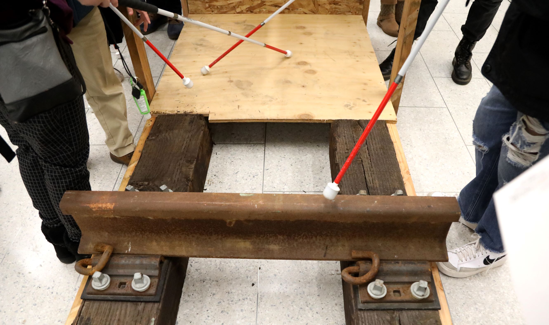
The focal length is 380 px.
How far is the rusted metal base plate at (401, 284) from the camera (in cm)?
116.0
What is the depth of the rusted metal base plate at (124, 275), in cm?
120.2
